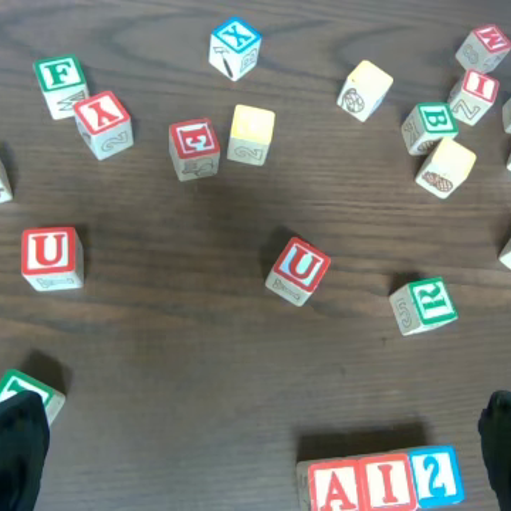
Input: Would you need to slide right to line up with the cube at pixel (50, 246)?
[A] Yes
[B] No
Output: B
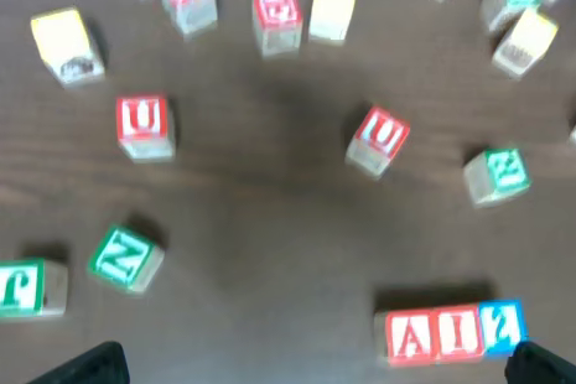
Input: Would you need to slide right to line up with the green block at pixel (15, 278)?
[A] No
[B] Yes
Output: A
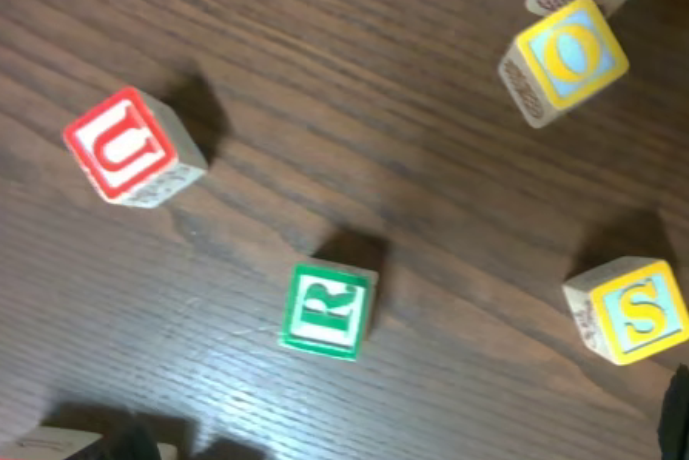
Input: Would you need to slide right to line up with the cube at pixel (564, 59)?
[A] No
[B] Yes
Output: B
